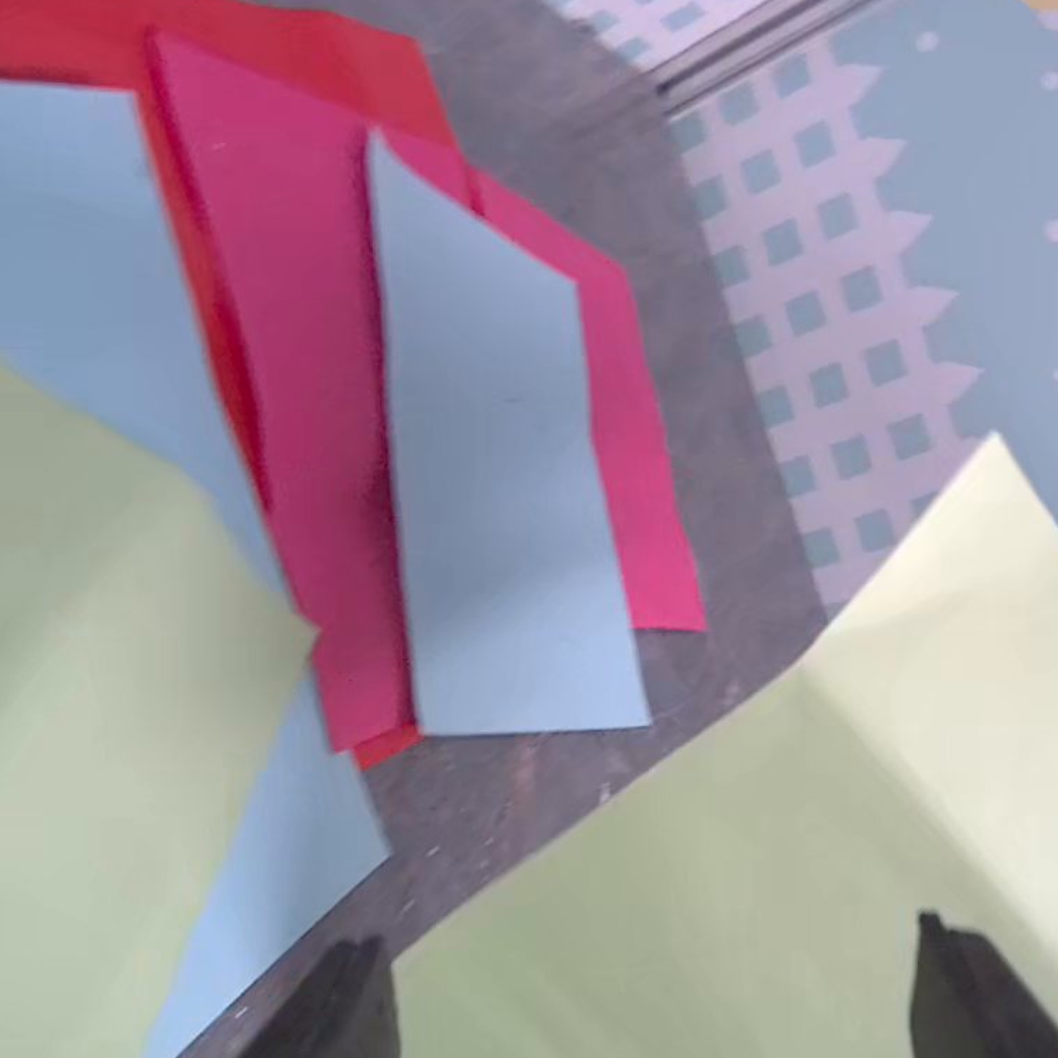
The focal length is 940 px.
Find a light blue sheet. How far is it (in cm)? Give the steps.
Position in the image: (519, 627)
Edge pixels: (480, 220), (534, 731)
Size in the image = √((534 − 480)² + (731 − 220)²) = 514 px
True size ≈ 21.0 cm
Depth = focal length × true size / size in the image = 940 × 21.0 / 514 = 38.4 cm
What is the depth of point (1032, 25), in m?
0.709
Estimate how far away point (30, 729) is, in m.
0.196
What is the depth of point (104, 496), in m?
0.226
